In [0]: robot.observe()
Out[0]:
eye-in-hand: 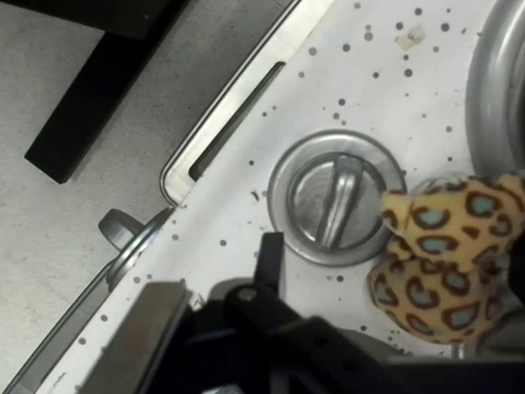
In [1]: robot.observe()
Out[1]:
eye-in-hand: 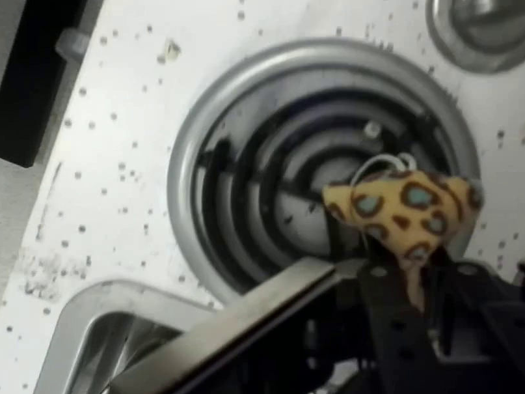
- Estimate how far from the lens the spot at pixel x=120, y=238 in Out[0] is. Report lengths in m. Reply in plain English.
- I'd say 0.252 m.
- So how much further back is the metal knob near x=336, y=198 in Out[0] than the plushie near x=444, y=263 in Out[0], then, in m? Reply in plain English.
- About 0.034 m further away.
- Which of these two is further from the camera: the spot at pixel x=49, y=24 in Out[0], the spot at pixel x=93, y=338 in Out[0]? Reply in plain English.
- The spot at pixel x=49, y=24 in Out[0], by depth.
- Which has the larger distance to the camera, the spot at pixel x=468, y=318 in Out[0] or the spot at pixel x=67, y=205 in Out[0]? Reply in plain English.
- Looks like the spot at pixel x=67, y=205 in Out[0].
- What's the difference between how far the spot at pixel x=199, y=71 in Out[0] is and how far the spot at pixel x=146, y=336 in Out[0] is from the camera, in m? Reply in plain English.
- 0.658 m.
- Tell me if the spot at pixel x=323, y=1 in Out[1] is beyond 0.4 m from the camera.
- no
